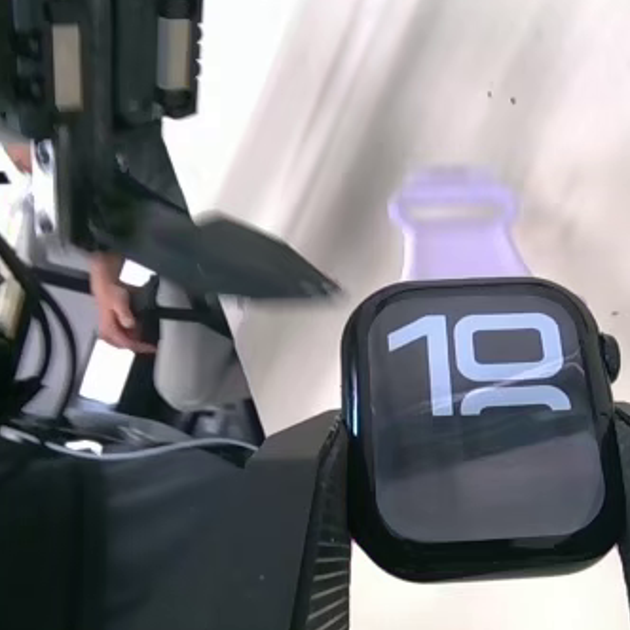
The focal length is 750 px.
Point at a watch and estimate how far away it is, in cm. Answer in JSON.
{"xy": [482, 427], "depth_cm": 9.3}
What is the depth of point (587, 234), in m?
0.177
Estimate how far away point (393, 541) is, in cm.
8.7
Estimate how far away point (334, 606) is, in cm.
7.6
